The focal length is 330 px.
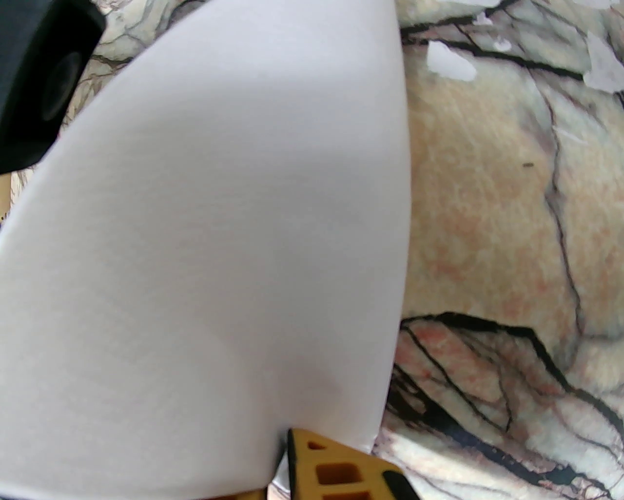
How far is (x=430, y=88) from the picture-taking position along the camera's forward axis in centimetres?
7.3

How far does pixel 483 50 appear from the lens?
61mm

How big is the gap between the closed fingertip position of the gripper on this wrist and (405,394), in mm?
37

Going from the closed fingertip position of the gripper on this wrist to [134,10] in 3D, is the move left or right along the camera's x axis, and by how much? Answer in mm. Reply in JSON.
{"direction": "left", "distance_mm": 92}

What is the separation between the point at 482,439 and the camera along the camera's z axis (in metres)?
0.077

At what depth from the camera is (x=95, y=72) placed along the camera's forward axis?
0.549ft

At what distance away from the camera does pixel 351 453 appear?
0.224 feet

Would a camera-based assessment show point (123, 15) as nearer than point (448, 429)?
No

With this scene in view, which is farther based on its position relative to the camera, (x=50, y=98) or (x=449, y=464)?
(x=449, y=464)

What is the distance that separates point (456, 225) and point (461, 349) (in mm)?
35

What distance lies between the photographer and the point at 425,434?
89 millimetres

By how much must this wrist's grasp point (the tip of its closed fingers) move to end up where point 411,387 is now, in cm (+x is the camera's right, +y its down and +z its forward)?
(3.8, -0.7, 0.0)

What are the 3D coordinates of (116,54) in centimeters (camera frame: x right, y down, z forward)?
(-10.0, -12.1, 15.0)

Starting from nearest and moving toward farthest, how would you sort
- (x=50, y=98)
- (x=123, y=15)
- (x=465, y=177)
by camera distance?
(x=50, y=98)
(x=465, y=177)
(x=123, y=15)

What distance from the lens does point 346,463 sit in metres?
0.065

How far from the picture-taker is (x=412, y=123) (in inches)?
3.07

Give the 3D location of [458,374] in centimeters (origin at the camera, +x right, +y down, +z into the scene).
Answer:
(5.2, 3.6, 8.1)

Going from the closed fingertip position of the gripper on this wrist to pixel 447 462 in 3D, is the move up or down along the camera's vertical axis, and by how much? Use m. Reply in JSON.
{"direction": "down", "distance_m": 0.025}

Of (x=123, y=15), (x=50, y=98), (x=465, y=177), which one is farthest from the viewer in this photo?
(x=123, y=15)

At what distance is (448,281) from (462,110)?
0.152 ft

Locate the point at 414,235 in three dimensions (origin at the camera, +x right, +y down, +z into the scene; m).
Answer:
(0.036, -0.005, 0.084)

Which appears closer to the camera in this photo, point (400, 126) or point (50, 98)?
point (50, 98)

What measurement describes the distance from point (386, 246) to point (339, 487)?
0.195 ft

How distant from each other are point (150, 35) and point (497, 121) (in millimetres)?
161

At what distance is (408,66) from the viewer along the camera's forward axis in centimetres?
7.5

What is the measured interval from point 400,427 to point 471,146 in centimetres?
9.0

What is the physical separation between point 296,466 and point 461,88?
0.338ft
